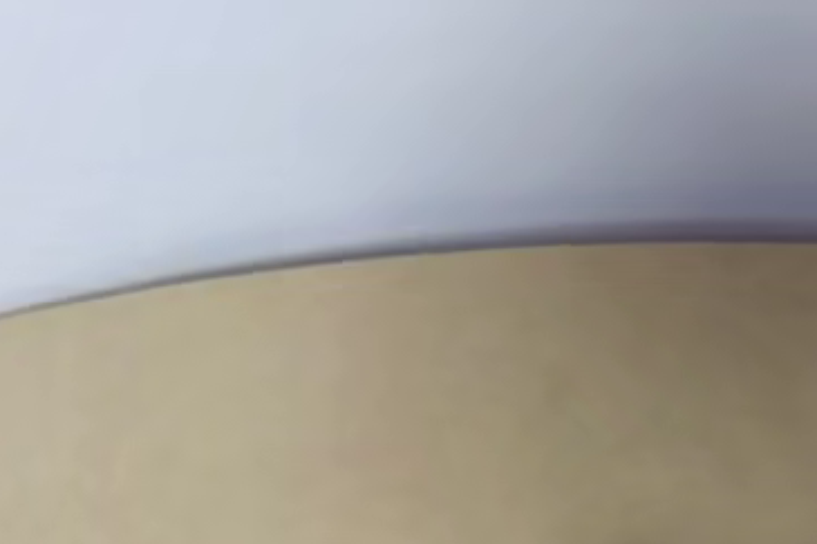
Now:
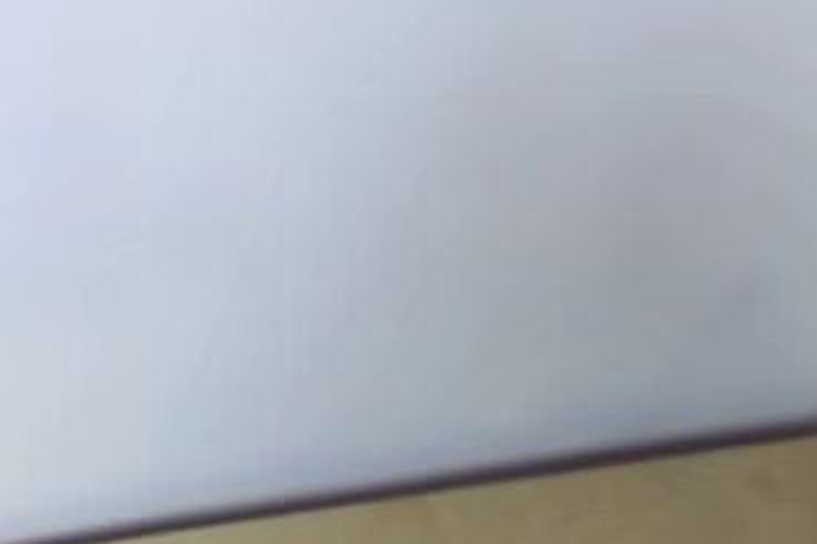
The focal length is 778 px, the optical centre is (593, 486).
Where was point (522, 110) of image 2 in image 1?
out of view
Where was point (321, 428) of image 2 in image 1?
out of view
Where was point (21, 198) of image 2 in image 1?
out of view
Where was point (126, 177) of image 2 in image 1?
out of view
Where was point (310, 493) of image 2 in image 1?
out of view
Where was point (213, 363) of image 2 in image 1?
out of view
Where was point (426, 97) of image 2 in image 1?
out of view
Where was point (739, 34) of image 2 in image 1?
out of view
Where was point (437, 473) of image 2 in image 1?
out of view
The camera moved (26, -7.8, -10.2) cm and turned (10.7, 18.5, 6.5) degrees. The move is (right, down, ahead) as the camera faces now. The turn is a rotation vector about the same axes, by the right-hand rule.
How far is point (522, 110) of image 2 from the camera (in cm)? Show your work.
Match in image 1: out of view, so can't triangulate
Estimated depth ≈ 34.4 cm
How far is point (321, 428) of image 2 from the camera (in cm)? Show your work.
Match in image 1: out of view, so can't triangulate
Estimated depth ≈ 47.0 cm
